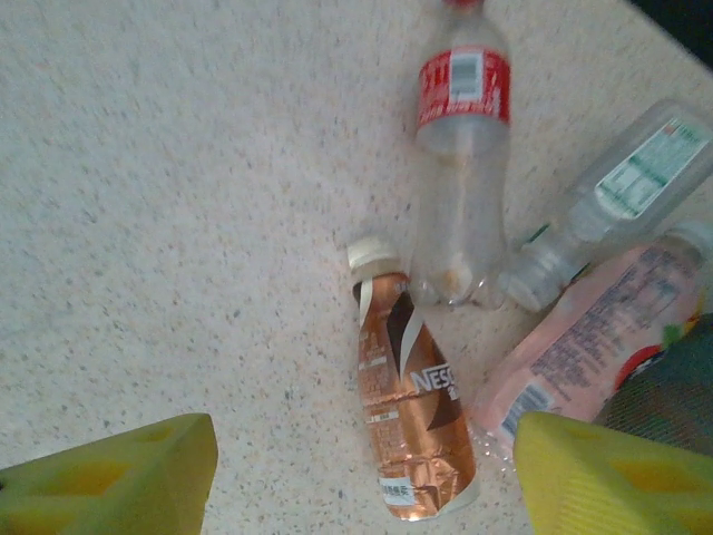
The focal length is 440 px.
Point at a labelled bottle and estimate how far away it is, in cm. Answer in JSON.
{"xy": [421, 446], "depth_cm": 23.2}
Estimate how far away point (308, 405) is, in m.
0.289
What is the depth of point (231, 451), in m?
0.279
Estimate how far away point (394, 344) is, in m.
0.251
